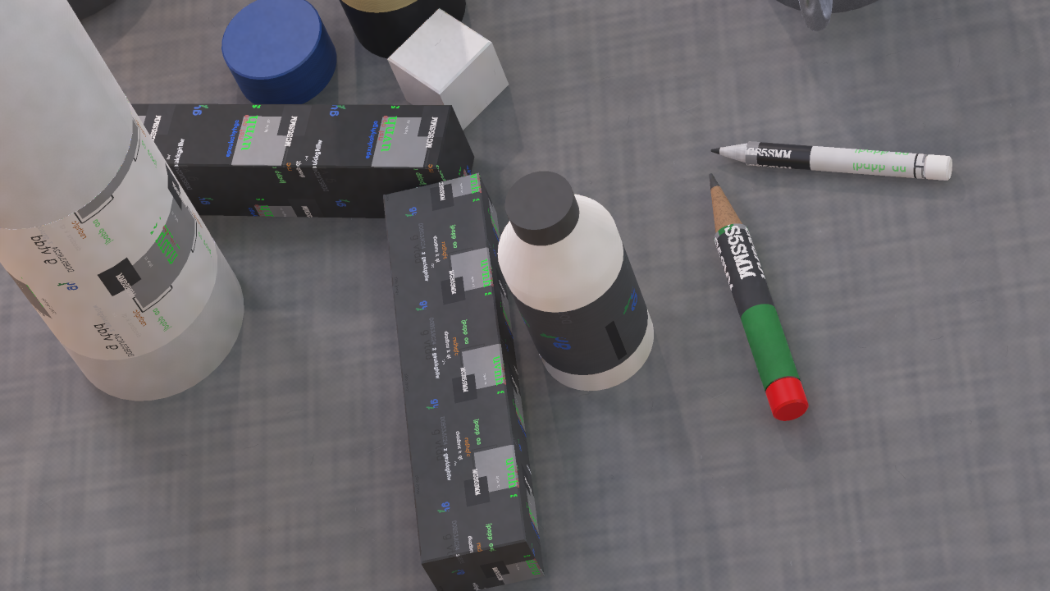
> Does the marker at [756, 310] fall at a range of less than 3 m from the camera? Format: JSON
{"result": true}
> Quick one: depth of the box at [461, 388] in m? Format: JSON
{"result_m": 1.20}
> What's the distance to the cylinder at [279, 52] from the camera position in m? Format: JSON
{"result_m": 1.34}
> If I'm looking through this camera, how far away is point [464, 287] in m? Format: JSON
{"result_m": 1.23}
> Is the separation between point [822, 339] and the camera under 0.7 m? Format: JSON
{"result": false}
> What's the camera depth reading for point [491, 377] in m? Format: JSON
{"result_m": 1.20}
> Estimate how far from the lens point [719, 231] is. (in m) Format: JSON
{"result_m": 1.24}
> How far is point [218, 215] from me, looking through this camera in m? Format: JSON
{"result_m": 1.33}
